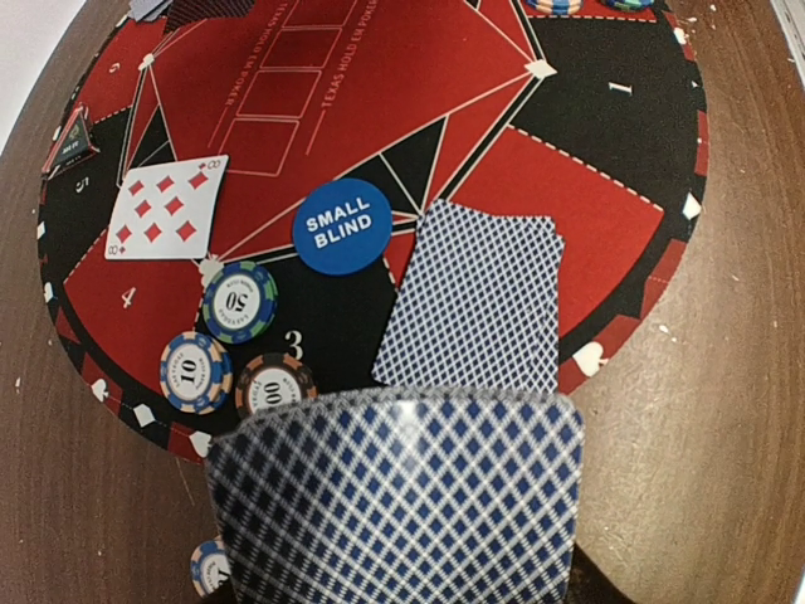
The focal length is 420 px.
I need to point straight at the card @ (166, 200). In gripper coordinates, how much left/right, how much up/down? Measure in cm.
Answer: Left: 14.6 cm / up: 6.0 cm
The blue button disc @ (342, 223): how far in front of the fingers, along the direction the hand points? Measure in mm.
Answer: 128 mm
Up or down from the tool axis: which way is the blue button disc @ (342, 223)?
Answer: Up
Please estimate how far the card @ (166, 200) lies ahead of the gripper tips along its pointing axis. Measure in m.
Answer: 0.155 m
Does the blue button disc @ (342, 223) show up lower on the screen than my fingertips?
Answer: No
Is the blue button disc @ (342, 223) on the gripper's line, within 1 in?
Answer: No
